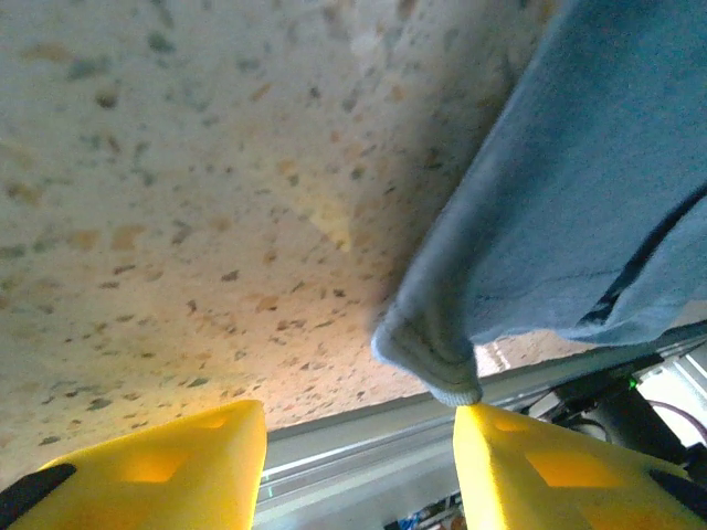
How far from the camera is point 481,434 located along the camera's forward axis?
0.074 m

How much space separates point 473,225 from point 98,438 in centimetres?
8.3

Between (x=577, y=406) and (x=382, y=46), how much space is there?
0.358 metres

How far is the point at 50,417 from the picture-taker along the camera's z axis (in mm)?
72

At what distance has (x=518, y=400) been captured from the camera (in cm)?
25.7

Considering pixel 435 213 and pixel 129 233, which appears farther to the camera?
pixel 435 213

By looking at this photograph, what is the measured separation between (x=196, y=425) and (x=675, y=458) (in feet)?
1.258

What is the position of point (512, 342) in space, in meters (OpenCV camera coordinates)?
(0.058, 0.029, 0.157)

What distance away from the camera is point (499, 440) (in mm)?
71

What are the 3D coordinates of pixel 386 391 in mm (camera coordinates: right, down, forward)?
(11, 41, 139)

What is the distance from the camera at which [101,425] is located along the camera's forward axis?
0.080 m

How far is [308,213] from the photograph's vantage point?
6.0 centimetres

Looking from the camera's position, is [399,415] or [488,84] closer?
[488,84]

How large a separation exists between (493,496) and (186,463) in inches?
1.89

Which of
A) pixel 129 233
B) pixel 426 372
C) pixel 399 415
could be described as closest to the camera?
pixel 129 233

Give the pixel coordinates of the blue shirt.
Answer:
(597, 177)

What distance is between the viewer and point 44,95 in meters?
0.035

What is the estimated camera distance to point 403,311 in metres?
0.088
